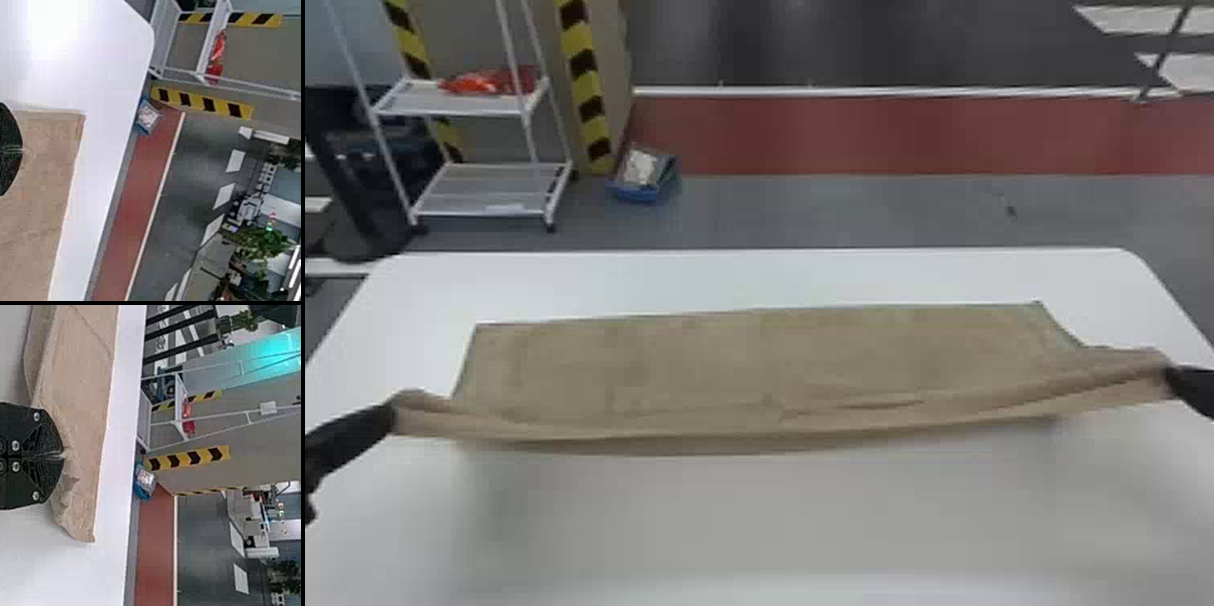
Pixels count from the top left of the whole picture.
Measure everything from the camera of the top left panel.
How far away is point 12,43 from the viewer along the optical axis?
300mm

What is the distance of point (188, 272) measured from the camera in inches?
246.46

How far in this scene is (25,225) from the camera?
1.265 feet

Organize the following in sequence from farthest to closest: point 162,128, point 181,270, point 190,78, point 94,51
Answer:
point 181,270, point 162,128, point 190,78, point 94,51

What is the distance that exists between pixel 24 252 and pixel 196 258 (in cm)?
667.4

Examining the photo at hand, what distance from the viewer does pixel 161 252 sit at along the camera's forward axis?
13.553 ft

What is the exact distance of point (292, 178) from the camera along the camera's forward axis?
1338.4 cm

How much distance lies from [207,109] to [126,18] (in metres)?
1.711

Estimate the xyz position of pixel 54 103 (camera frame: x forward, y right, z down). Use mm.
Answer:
(380, -139, -68)

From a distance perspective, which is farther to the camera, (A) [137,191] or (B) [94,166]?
(A) [137,191]

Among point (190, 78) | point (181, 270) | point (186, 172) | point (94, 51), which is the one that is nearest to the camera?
point (94, 51)

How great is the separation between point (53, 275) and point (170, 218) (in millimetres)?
3646

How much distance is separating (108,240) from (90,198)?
2412mm

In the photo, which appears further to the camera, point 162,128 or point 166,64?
point 162,128

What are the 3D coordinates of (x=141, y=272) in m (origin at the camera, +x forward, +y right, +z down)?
(3.667, -0.135, 1.648)

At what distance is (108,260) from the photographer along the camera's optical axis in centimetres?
292.9

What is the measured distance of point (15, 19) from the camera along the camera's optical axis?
0.294m

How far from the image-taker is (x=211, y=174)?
5349mm

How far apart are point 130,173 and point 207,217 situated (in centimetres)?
415.9

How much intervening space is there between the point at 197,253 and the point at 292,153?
898.9 centimetres

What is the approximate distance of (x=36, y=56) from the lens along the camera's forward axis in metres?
0.333

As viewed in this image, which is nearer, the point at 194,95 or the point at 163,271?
the point at 194,95

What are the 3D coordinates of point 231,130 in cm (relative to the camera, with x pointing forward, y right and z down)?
(576.0, 160.7, -41.9)
